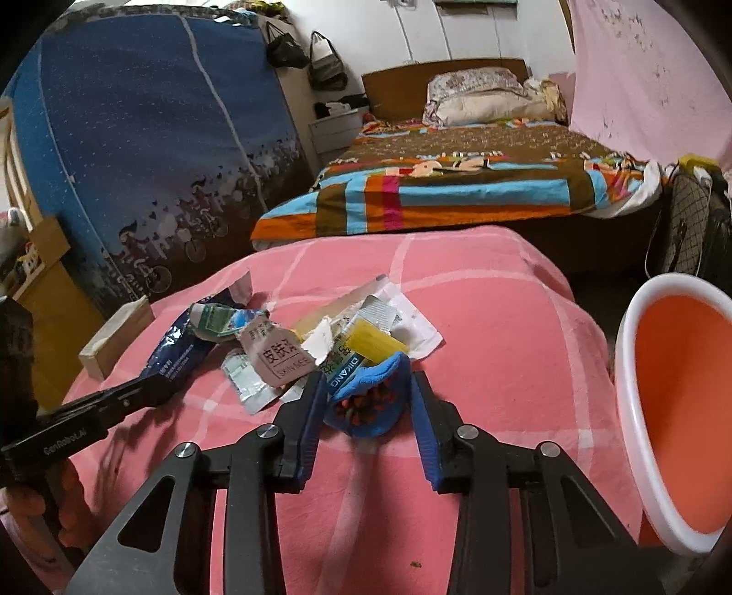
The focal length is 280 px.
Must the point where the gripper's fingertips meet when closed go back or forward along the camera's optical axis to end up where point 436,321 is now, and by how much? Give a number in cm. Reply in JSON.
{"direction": "forward", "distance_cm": 2.2}

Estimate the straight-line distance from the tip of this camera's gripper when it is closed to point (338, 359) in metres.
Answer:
0.02

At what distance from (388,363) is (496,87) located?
2071mm

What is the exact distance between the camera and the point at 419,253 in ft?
0.69

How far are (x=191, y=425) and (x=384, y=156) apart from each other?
1158 mm

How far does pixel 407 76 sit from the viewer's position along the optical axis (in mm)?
1715

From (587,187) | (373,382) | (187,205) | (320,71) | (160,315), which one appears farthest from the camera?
(320,71)

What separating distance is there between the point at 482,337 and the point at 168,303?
1.326ft

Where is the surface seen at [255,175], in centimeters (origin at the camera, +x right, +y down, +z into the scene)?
(-51.9, -62.9, 118.9)

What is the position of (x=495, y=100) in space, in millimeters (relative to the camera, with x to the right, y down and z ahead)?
(860, -1331, 1319)

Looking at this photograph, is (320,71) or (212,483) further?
(320,71)

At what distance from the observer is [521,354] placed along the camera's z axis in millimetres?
119

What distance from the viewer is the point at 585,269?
546 mm

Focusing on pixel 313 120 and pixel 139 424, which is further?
pixel 313 120

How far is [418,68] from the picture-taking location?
164.7 centimetres

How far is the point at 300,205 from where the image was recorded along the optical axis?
0.64 metres

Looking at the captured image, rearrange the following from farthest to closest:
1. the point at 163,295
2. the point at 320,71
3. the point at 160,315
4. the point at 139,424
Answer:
1. the point at 320,71
2. the point at 163,295
3. the point at 160,315
4. the point at 139,424

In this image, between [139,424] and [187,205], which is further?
[187,205]

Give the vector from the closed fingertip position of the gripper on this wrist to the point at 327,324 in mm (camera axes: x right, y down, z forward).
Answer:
(-19, -27, 13)

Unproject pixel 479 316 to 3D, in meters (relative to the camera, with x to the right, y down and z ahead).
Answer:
(0.063, 0.006, 0.143)

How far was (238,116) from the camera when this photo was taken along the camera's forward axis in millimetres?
1031

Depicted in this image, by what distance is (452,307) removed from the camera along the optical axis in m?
0.15

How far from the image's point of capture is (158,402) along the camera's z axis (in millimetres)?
158

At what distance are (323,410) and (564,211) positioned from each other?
0.64 m

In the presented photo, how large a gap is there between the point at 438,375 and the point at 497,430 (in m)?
0.04

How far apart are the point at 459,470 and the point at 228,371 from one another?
15.1 cm

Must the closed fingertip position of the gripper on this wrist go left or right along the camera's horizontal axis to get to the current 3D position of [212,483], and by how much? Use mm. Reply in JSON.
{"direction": "left", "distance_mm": 44}
